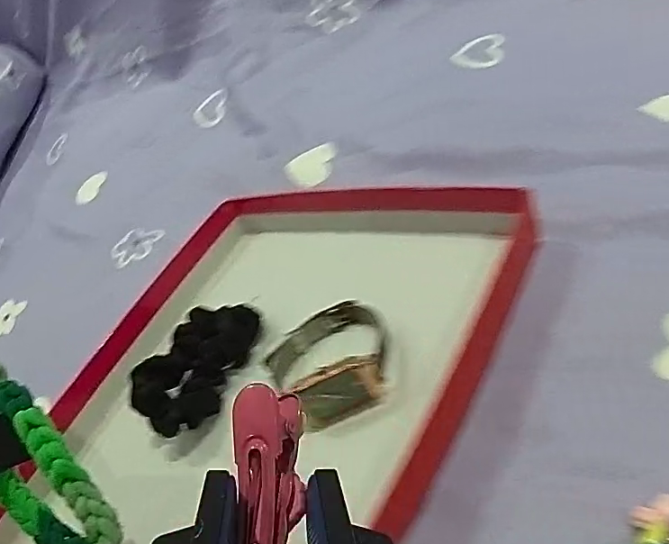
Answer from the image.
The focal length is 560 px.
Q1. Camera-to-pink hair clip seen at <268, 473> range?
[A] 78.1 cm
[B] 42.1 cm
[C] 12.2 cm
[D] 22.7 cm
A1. [C] 12.2 cm

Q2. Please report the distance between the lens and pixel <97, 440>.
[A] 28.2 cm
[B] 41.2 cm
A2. [A] 28.2 cm

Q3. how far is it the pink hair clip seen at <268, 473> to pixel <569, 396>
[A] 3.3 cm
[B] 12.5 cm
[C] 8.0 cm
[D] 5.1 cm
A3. [B] 12.5 cm

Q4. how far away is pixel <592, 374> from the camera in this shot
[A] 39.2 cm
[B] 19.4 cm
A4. [B] 19.4 cm

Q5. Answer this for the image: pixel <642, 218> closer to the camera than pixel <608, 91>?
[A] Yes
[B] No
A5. [A] Yes

